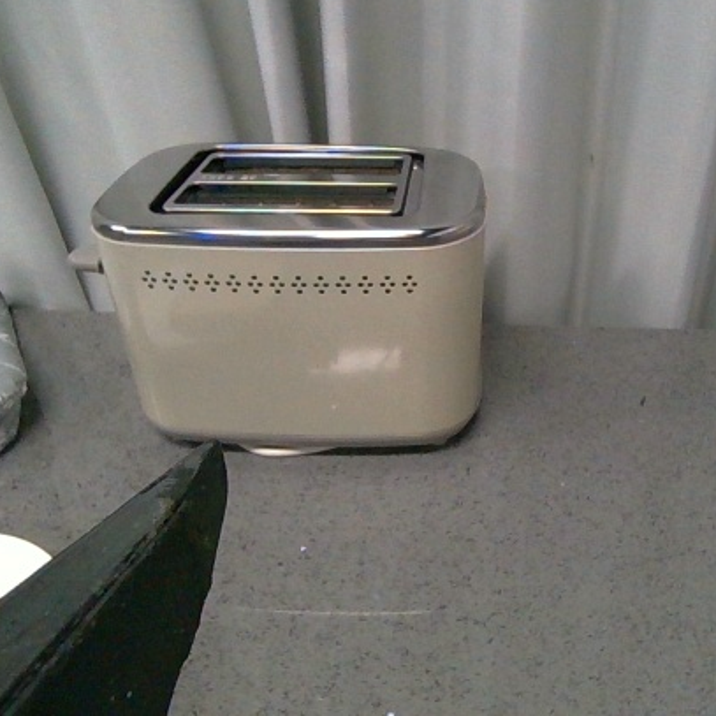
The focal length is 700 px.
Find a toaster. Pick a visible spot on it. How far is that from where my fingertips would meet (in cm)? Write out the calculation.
Where the fingertips would meet: at (497, 459), depth ≈ 10.0 cm
Toaster: at (298, 284), depth ≈ 42.7 cm
Forward = object depth - fingertip depth = 42.7 - 10.0 = 32.7 cm
Right of the fingertips ≈ -9.5 cm
Down from the fingertips ≈ -3.4 cm
Total distance = √(forward² + right² + down²) = √(32.7² + (-9.5)² + (-3.4)²) = 34.2 cm
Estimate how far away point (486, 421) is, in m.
0.542
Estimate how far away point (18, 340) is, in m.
0.640
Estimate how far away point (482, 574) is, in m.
0.421
